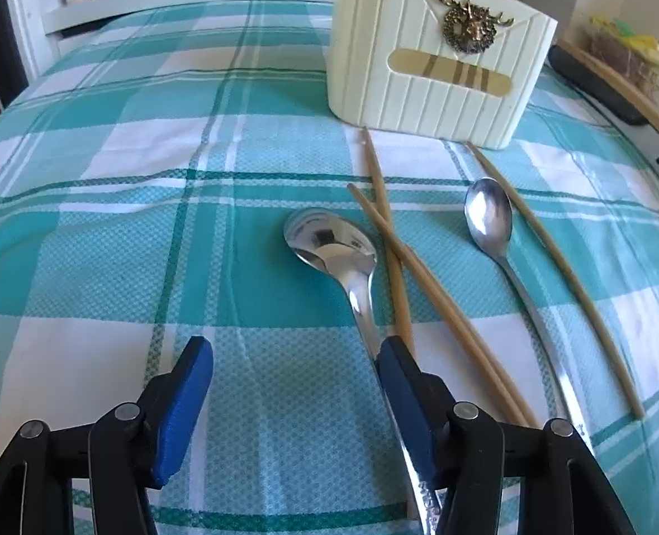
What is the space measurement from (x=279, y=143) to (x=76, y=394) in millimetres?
186

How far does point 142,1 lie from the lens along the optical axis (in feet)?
1.41

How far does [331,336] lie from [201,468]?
0.07 meters

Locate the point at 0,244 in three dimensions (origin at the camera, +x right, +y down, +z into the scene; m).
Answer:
(-0.196, -0.012, 0.136)

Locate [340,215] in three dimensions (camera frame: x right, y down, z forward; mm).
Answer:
(6, -27, 182)

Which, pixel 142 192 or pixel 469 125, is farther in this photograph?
pixel 469 125

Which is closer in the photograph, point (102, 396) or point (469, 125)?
point (102, 396)

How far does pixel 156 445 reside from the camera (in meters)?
0.06

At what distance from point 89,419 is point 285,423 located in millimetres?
79

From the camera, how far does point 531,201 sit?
0.718ft

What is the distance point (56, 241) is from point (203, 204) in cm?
8.8

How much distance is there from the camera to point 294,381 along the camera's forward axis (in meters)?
0.13

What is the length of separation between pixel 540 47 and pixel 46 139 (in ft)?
1.28

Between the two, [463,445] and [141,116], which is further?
[141,116]

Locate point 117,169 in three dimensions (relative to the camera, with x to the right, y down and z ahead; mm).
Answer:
(-134, -62, 183)

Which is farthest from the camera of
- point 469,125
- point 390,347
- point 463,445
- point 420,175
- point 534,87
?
point 534,87

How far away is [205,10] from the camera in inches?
17.14

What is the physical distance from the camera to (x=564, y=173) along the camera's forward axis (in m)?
0.26

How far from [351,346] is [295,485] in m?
0.06

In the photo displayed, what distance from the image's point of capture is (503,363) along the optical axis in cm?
14.2

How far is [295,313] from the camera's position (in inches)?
5.71

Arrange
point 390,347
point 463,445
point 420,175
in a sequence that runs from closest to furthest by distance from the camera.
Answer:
point 463,445 → point 390,347 → point 420,175

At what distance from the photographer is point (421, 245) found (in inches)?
7.03
